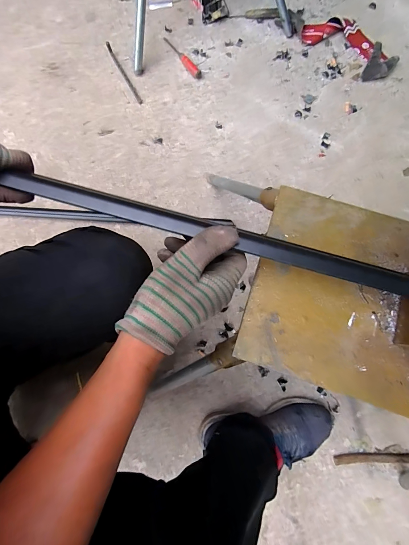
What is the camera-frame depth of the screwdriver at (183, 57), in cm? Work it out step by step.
Edge pixels: (163, 37), (201, 78)
Real span parallel to the image plane ≈ 17.5 cm
Span in the image = √((201 - 163)² + (78 - 37)²) = 56 px
Focal length ≈ 280 px
Depth = focal length × real span / span in the image = 280 × 17.5 / 56 = 87.5 cm
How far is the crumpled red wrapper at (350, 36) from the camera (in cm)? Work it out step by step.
Edge pixels: (302, 27), (374, 47)
Real span parallel to the image plane ≈ 23.6 cm
Span in the image = √((374 - 302)² + (47 - 27)²) = 75 px
Depth = focal length × real span / span in the image = 280 × 23.6 / 75 = 88.1 cm
